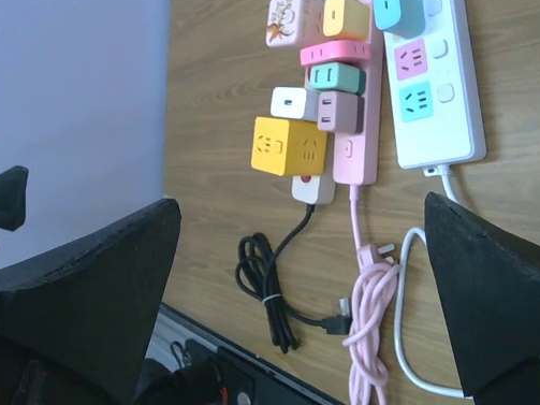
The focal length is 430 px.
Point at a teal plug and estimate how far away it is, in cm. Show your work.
Position in the image: (397, 4)
Opposite edges: (373, 11), (422, 7)
Apparent size = √((422 - 373)² + (11 - 7)²) = 49 px
Actual size ≈ 4.4 cm
Depth = focal length × actual size / apparent size = 430 × 4.4 / 49 = 38.6 cm
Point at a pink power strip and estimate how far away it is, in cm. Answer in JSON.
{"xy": [354, 165], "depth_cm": 45.5}
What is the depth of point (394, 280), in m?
0.42
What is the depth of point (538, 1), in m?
0.35
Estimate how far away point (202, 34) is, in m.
0.77
